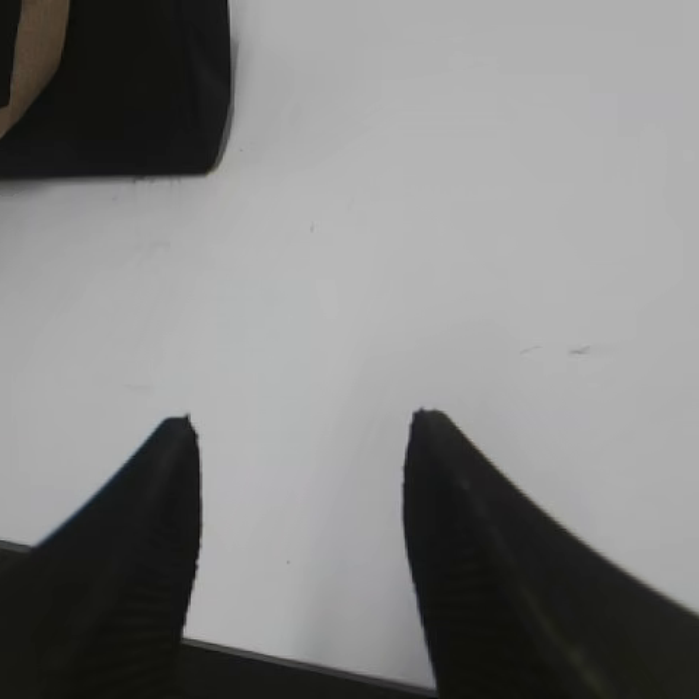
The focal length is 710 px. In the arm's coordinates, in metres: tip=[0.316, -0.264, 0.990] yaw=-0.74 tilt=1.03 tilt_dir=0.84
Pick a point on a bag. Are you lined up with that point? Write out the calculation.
Bag: pixel (63, 88)
Spot straight below the gripper: (306, 682)
Offset right in the picture ≈ -0.136 m
Offset up in the picture ≈ 0.299 m
Picture right, in the arm's axes = (cos(yaw), sin(yaw)) = (cos(-0.74), sin(-0.74)) = (0.738, -0.674)
Picture up, in the arm's axes = (-sin(yaw), cos(yaw)) = (0.674, 0.738)
Move = offset right × picture right + offset up × picture up = -0.136 × (0.738, -0.674) + 0.299 × (0.674, 0.738) = (0.101, 0.312) m
Target = tip + move = (0.316, -0.264) + (0.101, 0.312) = (0.417, 0.048) m
Distance to move = √(0.101² + 0.312²) = 0.328 m
Lined up (within 0.02 m)? 0.328 ≥ 0.02, so no
